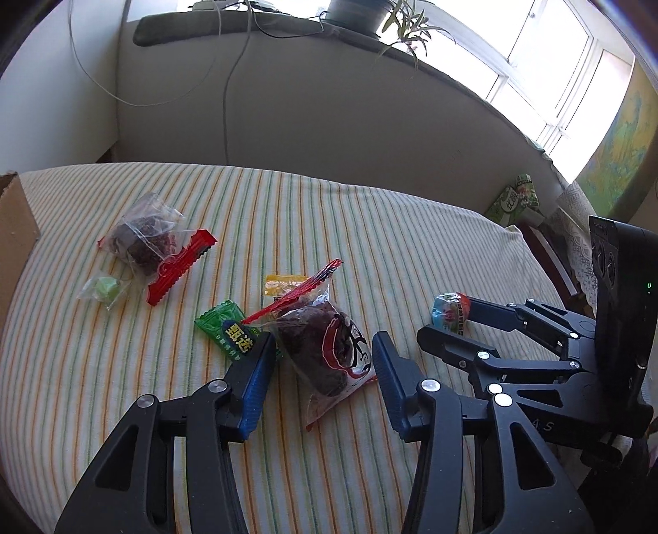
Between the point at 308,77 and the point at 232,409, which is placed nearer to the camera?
the point at 232,409

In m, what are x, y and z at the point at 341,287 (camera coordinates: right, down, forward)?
(0.014, 0.008, 0.178)

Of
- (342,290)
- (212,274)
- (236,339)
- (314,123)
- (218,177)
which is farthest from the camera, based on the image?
(314,123)

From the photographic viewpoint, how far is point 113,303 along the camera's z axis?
0.368ft

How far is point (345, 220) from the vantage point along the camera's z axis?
8.76 inches

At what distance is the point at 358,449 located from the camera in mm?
114

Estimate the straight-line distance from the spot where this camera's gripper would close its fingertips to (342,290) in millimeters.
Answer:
54

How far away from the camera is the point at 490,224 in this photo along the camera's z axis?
316 mm

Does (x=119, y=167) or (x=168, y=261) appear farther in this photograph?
(x=119, y=167)

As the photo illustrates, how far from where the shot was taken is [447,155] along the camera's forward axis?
23.21 inches

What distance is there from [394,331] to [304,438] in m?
0.09

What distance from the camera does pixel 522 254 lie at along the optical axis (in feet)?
1.01

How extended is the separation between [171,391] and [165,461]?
0.07 metres

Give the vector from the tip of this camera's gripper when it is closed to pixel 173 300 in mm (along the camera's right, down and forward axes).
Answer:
(-88, -20, 4)

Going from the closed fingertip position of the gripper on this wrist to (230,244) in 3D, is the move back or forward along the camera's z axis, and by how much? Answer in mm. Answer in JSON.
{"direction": "forward", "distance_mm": 42}

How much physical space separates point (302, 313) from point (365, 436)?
0.08m

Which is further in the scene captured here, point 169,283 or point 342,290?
point 342,290

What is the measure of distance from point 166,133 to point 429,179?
2.288 feet

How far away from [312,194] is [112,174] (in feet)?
0.69

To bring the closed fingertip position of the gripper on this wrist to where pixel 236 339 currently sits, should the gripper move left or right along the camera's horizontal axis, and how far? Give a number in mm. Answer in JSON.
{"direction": "left", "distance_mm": 42}

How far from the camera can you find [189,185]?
0.20 metres

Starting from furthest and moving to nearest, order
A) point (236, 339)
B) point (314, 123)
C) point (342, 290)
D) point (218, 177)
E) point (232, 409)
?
1. point (314, 123)
2. point (218, 177)
3. point (342, 290)
4. point (236, 339)
5. point (232, 409)

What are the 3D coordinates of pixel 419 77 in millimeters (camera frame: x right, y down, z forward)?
(216, -443, 413)

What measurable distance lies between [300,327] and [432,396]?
2.31 inches

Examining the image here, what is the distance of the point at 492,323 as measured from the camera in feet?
0.51

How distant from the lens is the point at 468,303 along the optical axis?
0.16 meters

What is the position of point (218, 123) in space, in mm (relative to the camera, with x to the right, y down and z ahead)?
(-222, -328, 449)
